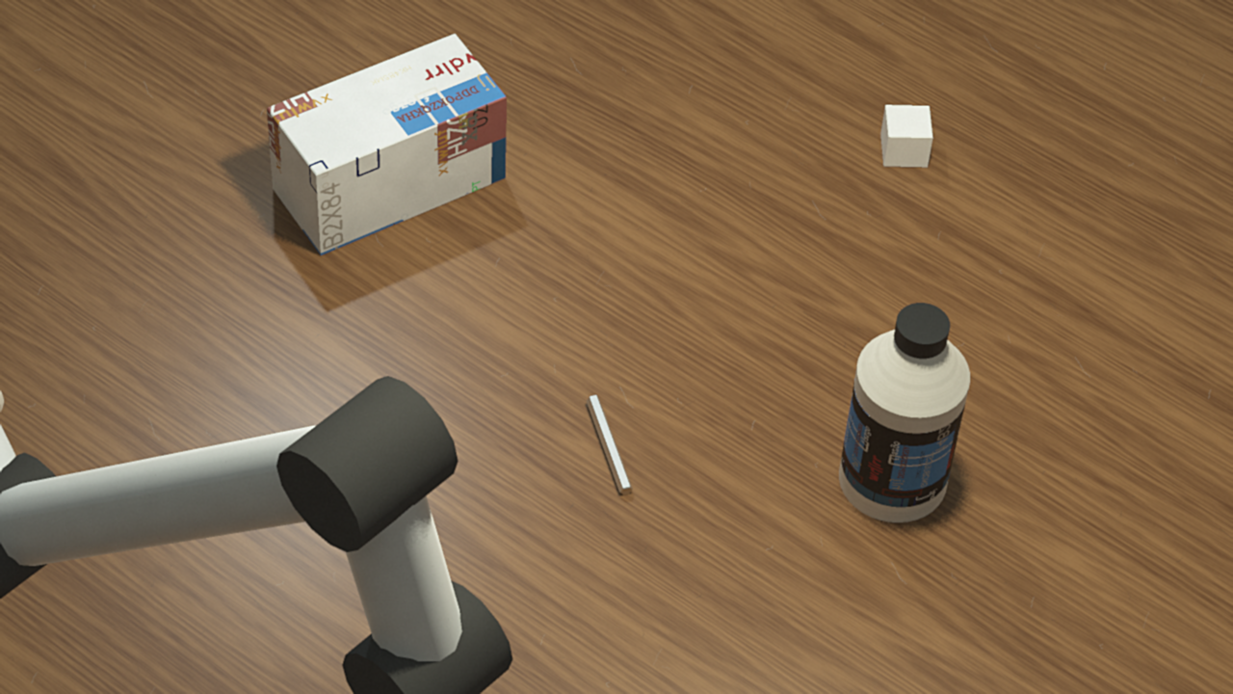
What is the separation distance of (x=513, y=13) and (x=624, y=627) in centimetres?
50.2

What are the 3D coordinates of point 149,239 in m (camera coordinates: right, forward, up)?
(-0.293, 1.763, 0.067)

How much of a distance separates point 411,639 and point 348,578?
30.7 centimetres

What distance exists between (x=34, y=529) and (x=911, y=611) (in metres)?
0.506

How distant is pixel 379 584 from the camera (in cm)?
128.4

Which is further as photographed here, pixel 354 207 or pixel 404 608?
pixel 354 207

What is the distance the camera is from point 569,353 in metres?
1.719

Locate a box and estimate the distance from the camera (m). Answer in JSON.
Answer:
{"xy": [387, 143], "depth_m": 1.721}

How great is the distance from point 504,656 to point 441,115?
0.495 meters

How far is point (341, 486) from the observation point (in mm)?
1227

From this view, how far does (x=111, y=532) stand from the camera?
137.0 centimetres

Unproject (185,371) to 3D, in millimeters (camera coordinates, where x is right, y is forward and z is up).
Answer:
(-260, 1697, -15)

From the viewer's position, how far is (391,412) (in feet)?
4.099

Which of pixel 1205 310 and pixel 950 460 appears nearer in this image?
pixel 950 460

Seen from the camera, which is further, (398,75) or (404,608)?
(398,75)

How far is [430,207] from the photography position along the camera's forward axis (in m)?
1.786

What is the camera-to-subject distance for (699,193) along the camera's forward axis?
180.8cm

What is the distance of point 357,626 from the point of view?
158.6 centimetres
